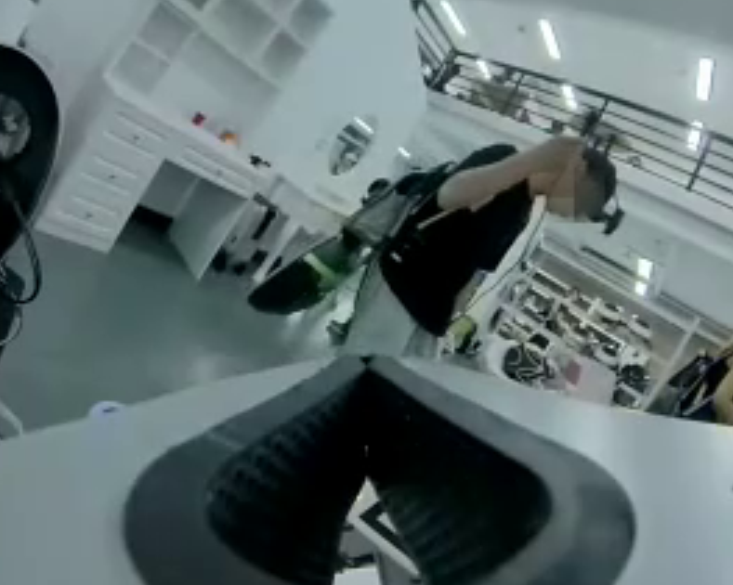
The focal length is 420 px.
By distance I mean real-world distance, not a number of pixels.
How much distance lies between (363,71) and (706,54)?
4.612m

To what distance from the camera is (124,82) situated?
178.9 cm

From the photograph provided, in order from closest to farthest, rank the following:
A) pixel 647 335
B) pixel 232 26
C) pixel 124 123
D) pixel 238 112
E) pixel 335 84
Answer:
1. pixel 124 123
2. pixel 232 26
3. pixel 238 112
4. pixel 335 84
5. pixel 647 335

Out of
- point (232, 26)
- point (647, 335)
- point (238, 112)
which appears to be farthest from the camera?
point (647, 335)

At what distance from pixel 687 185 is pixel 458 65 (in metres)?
3.626

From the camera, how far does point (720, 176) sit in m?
3.828

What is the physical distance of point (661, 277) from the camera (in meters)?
4.553

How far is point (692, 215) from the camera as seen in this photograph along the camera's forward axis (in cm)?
357.3

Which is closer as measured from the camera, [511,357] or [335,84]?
[335,84]

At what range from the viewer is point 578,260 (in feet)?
16.374

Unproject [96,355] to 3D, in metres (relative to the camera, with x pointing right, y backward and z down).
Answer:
(-0.956, -1.411, 0.275)

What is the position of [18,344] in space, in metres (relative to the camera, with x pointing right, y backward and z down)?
(-1.098, -1.165, 0.240)

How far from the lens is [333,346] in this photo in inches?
115.59

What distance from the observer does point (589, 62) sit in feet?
16.474

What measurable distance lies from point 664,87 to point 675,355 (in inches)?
141.68

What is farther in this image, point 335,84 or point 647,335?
point 647,335

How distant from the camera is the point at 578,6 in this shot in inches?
182.02

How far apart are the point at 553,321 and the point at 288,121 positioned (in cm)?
372.0

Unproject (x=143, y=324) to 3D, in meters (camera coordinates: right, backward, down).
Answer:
(-0.958, -1.755, 0.180)

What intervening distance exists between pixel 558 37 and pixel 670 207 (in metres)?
3.116

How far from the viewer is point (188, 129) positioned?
194.6 centimetres

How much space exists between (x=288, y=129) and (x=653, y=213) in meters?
3.689

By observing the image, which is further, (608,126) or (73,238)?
(608,126)
